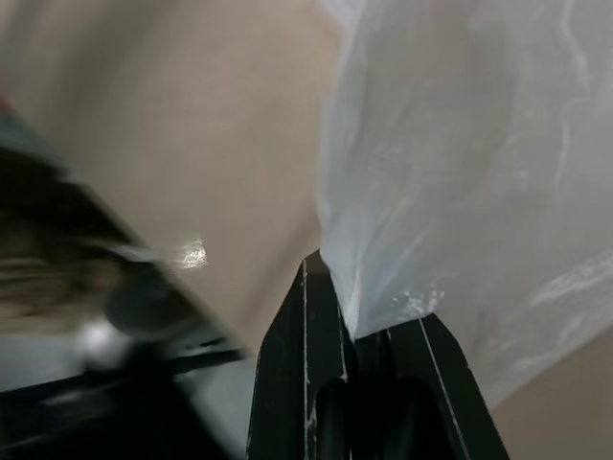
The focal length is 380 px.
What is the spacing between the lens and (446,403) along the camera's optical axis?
0.057m

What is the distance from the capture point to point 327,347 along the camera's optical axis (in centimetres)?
6.0

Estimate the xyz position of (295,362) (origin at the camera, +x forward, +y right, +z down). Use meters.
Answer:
(0.059, -0.001, 0.021)

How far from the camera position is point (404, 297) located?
68mm

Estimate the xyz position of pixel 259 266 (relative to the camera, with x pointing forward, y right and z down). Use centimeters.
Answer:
(14.3, -1.6, 1.4)

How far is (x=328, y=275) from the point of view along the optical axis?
0.071 meters

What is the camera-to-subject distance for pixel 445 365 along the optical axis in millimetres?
61

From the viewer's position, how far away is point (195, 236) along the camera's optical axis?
0.162 meters

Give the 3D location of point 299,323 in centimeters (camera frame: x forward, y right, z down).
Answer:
(6.4, 0.0, 1.6)

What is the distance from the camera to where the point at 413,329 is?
0.065 metres

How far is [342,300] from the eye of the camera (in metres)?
0.068

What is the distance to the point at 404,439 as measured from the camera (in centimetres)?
6.0
